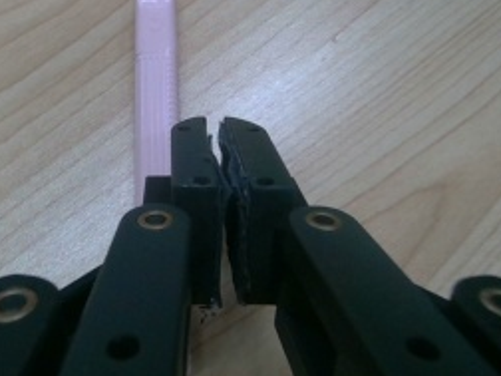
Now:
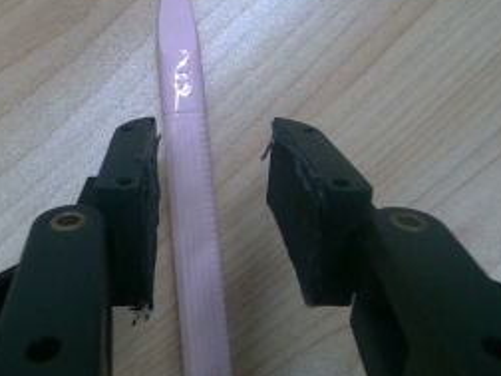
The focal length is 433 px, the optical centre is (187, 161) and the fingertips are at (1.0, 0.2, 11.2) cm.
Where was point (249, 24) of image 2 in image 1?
out of view
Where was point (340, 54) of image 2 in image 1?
[310, 22]
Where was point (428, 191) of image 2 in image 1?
[402, 145]
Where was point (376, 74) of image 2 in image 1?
[345, 40]
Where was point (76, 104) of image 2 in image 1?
[55, 50]
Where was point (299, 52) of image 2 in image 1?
[270, 19]
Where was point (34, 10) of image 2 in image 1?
out of view
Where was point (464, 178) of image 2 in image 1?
[437, 135]
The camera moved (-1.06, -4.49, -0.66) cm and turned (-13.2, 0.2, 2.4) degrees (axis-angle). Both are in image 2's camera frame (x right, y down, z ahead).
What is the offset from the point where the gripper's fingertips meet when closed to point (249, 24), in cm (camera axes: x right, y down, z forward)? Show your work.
Same point in image 1: out of view, so can't triangulate
Estimated depth ≈ 13.4 cm
Right of the camera = (x − centre x) × depth / focal length = (249 − 187) × 13.4 / 433 = 1.9 cm
Down from the camera = (y − centre y) × depth / focal length = (24 − 161) × 13.4 / 433 = -4.2 cm
Offset = (right, down, depth) − fingertips = (1.9, -4.2, 13.4) − (1.0, 0.2, 11.2) = (0.9, -4.4, 2.2) cm
Between the fingers? no
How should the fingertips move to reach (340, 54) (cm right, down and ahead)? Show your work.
Same point in image 1: (310, 22)
Lens distortion: small
Without the rotation = (310, 22) rotated by (13.2, -0.2, -2.4) degrees = (313, -105)
Shift in y = -105 − 54 = -159 px
Pixels from centre = -105 − 161 = -266 px
Depth = (focal length × move down − pixels from centre × move ahead) / shift = (433 × (-4.49) − (-266) × (-0.66)) / (-159) = (-1944.17 − 175.56) / (-159) = -2119.73 / (-159) = 13.3 cm
Right of the camera = (x − centre x) × depth / focal length = (340 − 187) × 13.3 / 433 = 4.7 cm
Down from the camera = (y − centre y) × depth / focal length = (54 − 161) × 13.3 / 433 = -3.3 cm
Offset = (right, down, depth) − fingertips = (4.7, -3.3, 13.3) − (1.0, 0.2, 11.2) = (3.7, -3.5, 2.1) cm
Between the fingers? no
